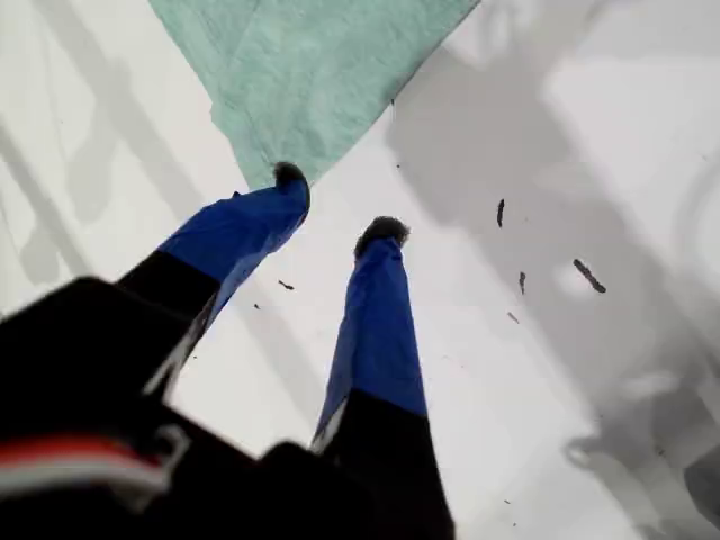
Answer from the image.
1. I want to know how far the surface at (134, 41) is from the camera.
Around 0.308 meters
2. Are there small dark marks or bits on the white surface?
Yes, there are several small dark marks or bits on it.
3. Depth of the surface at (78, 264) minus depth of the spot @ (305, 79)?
Around 0.198 meters
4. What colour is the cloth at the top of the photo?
Light teal green
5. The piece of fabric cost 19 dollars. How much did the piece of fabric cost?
19 dollars
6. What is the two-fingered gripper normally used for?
Grasping and picking things up
